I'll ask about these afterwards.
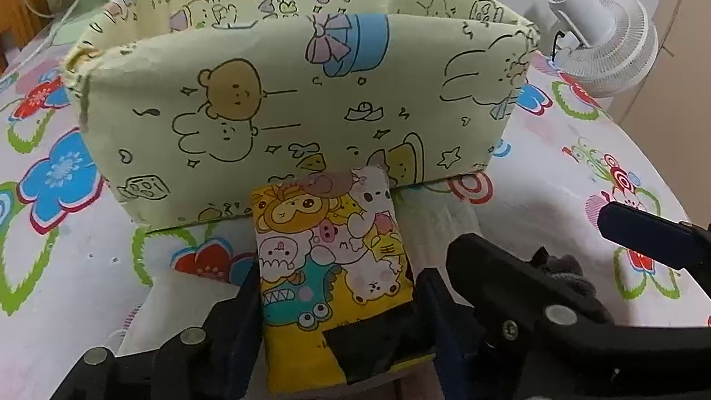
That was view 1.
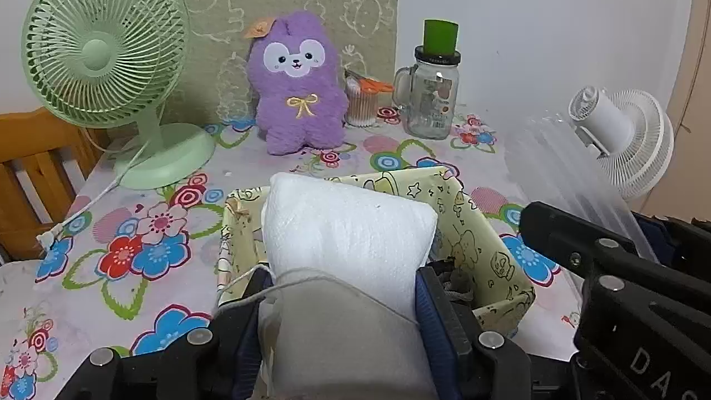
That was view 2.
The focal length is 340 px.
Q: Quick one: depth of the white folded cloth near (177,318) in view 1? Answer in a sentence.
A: Looking through the camera, the white folded cloth near (177,318) in view 1 is about 0.108m away.
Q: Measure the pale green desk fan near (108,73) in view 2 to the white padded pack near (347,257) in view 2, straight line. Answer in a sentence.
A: The straight-line distance between the pale green desk fan near (108,73) in view 2 and the white padded pack near (347,257) in view 2 is 0.346m.
